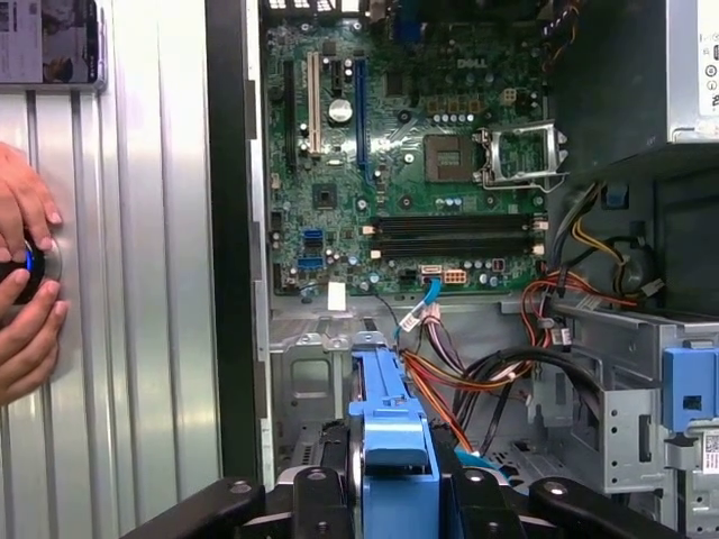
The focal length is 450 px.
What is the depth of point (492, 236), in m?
0.392
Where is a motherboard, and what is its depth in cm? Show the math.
Pixel: (383, 208)
Edges: (405, 44), (405, 291)
Apparent size = 291 - 44 = 247 px
Real size: about 21.7 cm
Distance = focal length * real size / apparent size = 450 * 21.7 / 247 = 39.5 cm
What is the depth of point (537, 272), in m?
0.394
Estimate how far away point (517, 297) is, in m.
0.406
